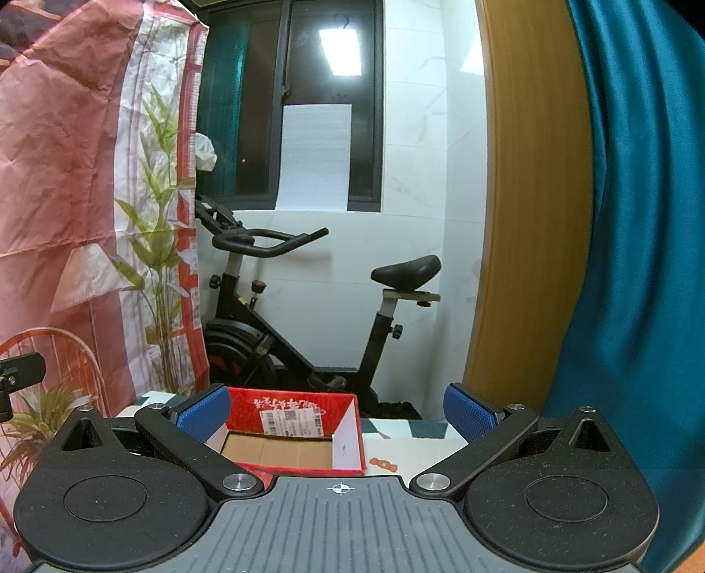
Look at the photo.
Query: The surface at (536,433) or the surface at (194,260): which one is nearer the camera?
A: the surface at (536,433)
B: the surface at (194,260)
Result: A
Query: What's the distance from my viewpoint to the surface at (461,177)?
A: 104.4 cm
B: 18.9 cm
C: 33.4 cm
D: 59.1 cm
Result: A
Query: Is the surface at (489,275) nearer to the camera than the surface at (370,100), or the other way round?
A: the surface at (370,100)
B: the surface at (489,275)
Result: B
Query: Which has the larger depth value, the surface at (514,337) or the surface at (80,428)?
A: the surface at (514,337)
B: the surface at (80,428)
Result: A
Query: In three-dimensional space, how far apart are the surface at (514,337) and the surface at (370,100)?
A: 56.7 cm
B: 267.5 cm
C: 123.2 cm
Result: C
